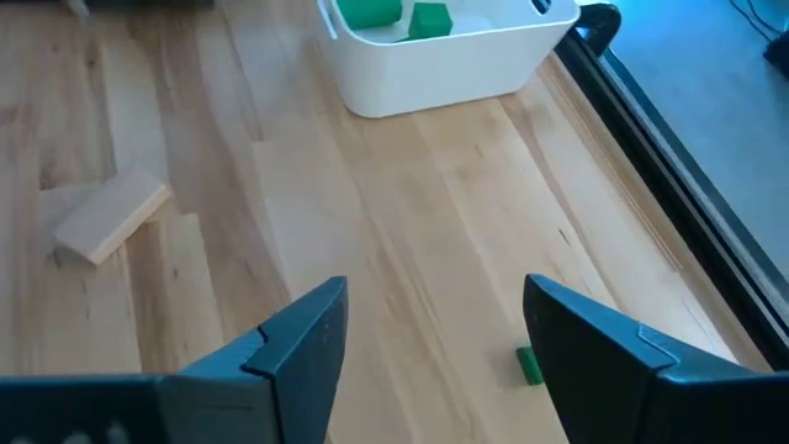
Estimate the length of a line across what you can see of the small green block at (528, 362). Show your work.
Actual size ≈ 2.4 cm
Endpoints: (522, 346), (536, 383)
Size in pixels = √((536 − 522)² + (383 − 346)²) = 40 px
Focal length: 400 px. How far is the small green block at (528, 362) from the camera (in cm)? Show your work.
Distance from the camera = focal length × actual size / size in pixels = 400 × 2.4 / 40 = 24.0 cm
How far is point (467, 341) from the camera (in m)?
0.267
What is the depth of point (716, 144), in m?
1.688
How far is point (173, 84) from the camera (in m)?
0.311
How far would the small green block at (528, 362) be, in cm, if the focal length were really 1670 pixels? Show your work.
Distance from the camera = focal length × actual size / size in pixels = 1670 × 2.4 / 40 = 100.2 cm
